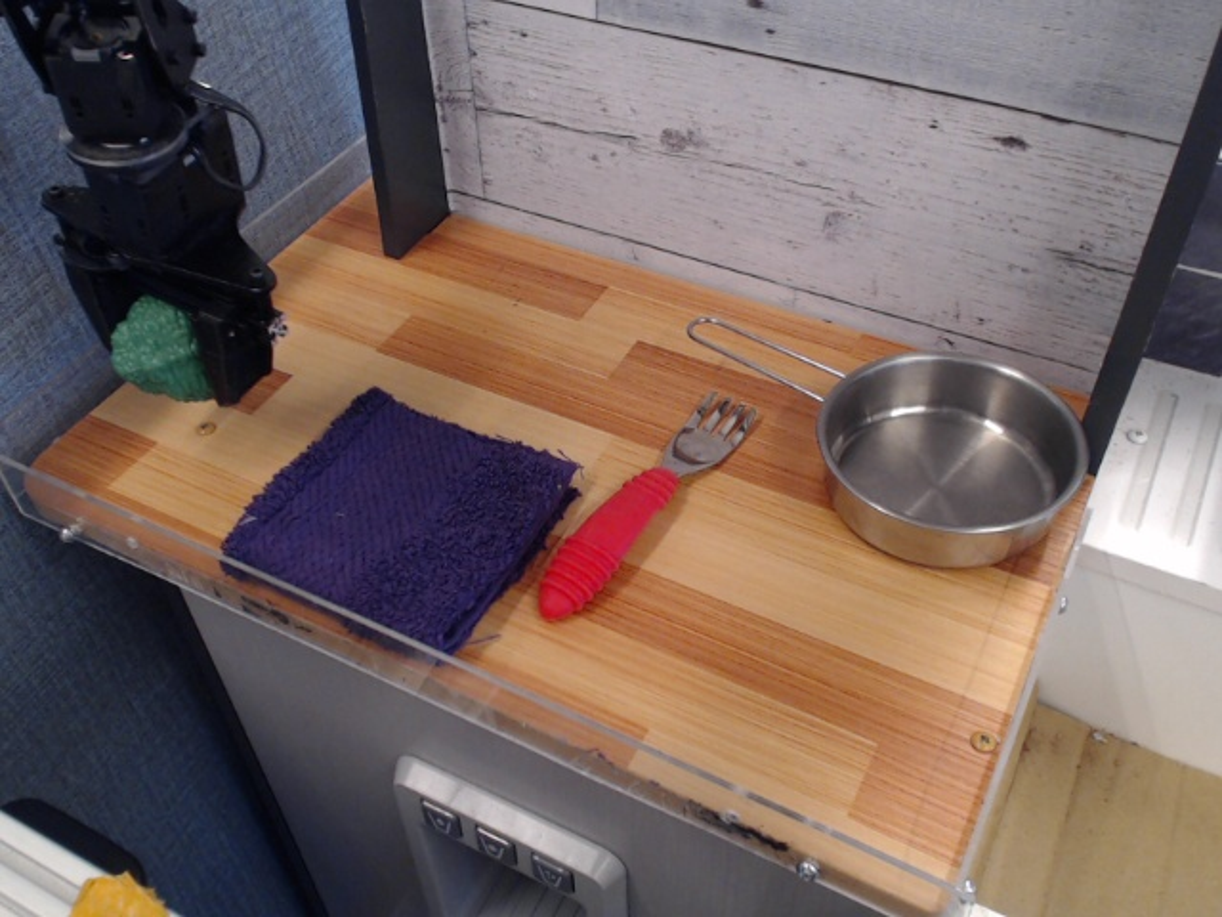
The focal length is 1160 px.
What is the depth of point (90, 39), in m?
0.357
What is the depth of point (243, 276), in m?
0.408
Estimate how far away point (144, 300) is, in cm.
46.5
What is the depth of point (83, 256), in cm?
43.2
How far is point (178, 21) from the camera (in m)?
0.372
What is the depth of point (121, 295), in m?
0.455
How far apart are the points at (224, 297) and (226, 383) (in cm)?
3.8
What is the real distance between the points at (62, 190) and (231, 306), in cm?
8.4
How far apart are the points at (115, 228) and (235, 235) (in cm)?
4.0
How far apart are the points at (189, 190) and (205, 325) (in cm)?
4.8
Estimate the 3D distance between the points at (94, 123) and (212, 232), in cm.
6.0
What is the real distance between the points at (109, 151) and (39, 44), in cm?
3.7
